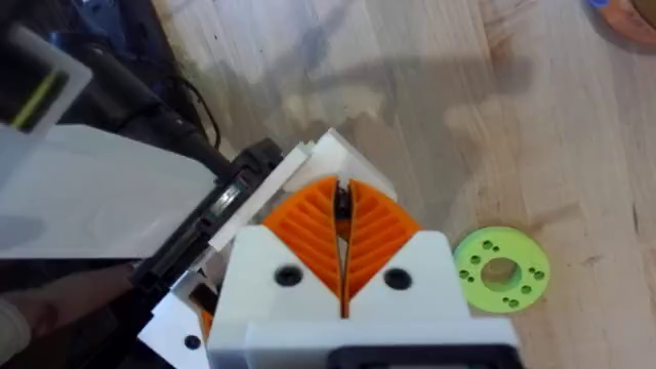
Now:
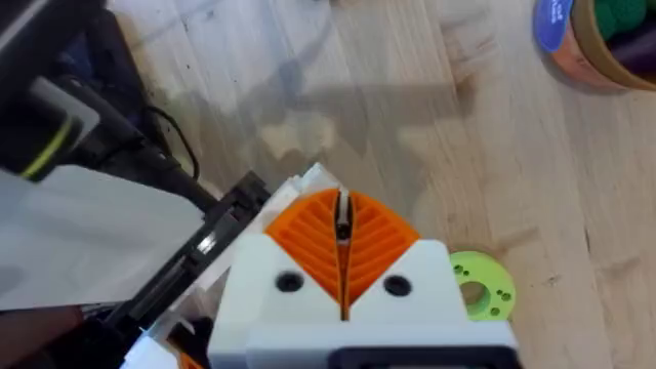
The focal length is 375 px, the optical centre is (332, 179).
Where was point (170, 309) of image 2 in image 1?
[190, 269]
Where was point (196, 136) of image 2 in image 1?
[224, 107]
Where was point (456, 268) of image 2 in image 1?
[485, 244]
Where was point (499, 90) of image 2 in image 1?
[539, 53]
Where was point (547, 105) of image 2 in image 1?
[594, 68]
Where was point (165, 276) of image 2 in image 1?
[180, 234]
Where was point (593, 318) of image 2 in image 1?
[639, 302]
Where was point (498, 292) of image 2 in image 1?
[530, 270]
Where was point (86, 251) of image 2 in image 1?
[99, 204]
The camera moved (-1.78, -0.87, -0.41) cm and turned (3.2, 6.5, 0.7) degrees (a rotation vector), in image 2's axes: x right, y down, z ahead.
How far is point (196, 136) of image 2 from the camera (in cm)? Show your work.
Same point in image 1: (224, 107)
Lens distortion: small
With the camera's turn undone = (224, 107) rotated by (-3.2, -6.5, -0.7) degrees = (177, 128)
Disparity in x = 177 − 196 = -19 px
Pixels from centre = 177 − 332 = -155 px
Depth = (focal length × move right − pixels from centre × move ahead) / disparity = (375 × (-1.78) − (-155) × (-0.41)) / (-19) = (-667.5 − 63.55) / (-19) = -731.05 / (-19) = 38.5 cm
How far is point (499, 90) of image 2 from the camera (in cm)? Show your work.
Same point in image 1: (539, 53)
Lens distortion: small
With the camera's turn undone = (539, 53) rotated by (-3.2, -6.5, -0.7) degrees = (482, 80)
Disparity in x = 482 − 499 = -17 px
Pixels from centre = 482 − 332 = 150 px
Depth = (focal length × move right − pixels from centre × move ahead) / disparity = (375 × (-1.78) − 150 × (-0.41)) / (-17) = (-667.5 − (-61.5)) / (-17) = -606 / (-17) = 35.6 cm
